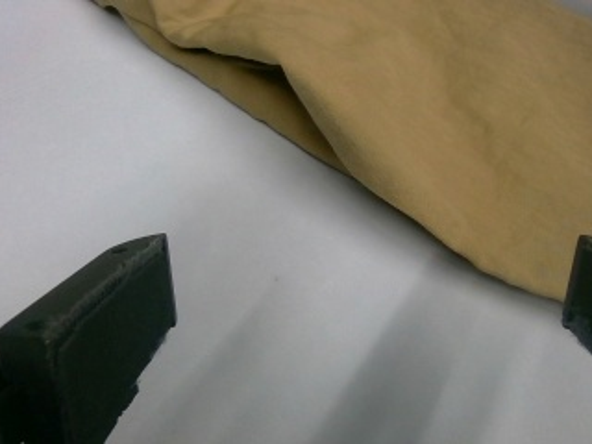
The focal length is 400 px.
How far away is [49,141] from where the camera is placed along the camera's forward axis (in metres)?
0.158

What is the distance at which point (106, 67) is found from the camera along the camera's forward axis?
0.180 meters

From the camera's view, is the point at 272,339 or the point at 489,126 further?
the point at 489,126

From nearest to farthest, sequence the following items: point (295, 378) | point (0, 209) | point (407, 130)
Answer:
point (295, 378)
point (0, 209)
point (407, 130)

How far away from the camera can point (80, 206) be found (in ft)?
0.475

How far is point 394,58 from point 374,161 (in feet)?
0.230

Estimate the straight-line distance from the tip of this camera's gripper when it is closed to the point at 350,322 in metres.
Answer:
0.031

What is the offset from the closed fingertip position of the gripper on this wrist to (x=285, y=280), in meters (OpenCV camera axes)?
(-0.023, 0.012, 0.024)

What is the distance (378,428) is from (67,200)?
0.126 meters

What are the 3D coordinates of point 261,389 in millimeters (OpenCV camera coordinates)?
(-10, 49, 118)

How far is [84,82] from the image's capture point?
175 mm

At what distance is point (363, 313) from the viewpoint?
0.132 meters

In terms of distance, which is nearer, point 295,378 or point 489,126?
point 295,378

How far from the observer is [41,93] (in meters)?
0.169

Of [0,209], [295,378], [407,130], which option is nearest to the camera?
[295,378]

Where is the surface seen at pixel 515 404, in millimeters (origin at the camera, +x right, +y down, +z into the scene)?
(69, 57, 120)

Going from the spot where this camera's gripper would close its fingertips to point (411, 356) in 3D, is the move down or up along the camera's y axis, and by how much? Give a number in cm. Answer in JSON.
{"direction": "down", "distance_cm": 3.5}

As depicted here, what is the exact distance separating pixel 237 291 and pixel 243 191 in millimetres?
39

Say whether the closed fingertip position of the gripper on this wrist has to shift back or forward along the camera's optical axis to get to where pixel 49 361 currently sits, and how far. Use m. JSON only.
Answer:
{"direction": "back", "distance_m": 0.056}

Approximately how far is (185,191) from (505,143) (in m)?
0.134

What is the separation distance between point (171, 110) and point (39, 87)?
52 millimetres

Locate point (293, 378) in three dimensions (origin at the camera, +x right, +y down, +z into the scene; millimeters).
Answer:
(-1, 47, 121)

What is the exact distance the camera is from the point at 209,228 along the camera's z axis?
0.473 feet

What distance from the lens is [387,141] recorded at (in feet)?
0.504

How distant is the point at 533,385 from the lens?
123 millimetres

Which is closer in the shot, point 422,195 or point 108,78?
point 422,195

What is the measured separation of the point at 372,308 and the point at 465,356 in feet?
0.111
